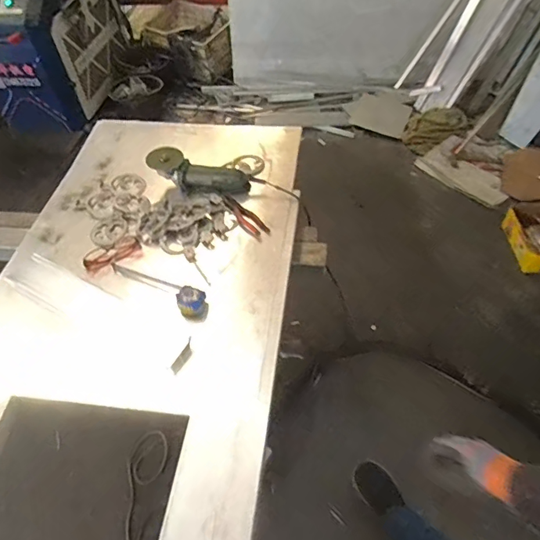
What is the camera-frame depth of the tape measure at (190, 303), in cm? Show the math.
Edge pixels: (191, 286), (191, 320)
True size parallel to the image plane ≈ 7.6 cm
Size in pixels = 320 - 286 = 34 px
Focal length ≈ 450 px
Depth = focal length * true size / size in pixels = 450 * 7.6 / 34 = 100.6 cm
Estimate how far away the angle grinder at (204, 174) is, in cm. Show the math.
Edge pixels: (145, 158), (248, 193)
True size parallel to the image plane ≈ 30.1 cm
Size in pixels = sqrt((248 - 145)^2 + (193 - 158)^2) = 109 px
Depth = focal length * true size / size in pixels = 450 * 30.1 / 109 = 124.3 cm
